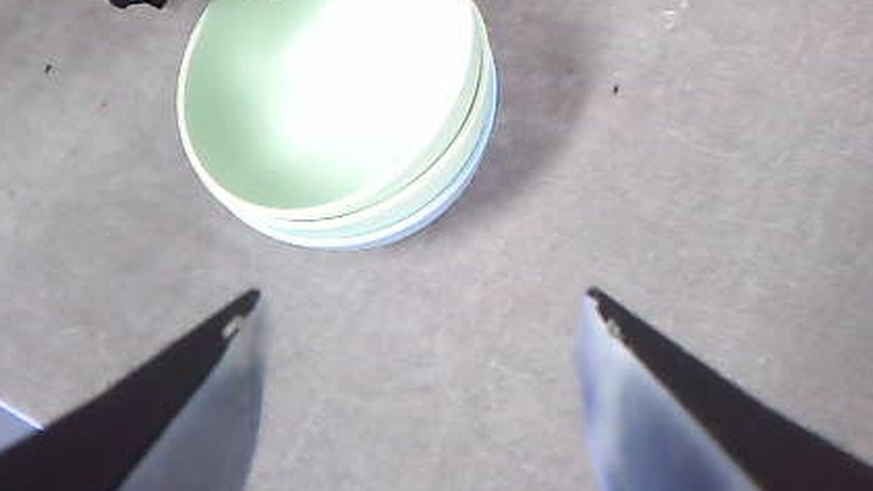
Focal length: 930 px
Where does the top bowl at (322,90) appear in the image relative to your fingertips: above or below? Above.
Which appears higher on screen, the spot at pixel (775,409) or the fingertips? The fingertips.
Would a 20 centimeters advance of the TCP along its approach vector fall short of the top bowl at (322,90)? Yes.
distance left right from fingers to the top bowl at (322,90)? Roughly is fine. Left by 2 inches.
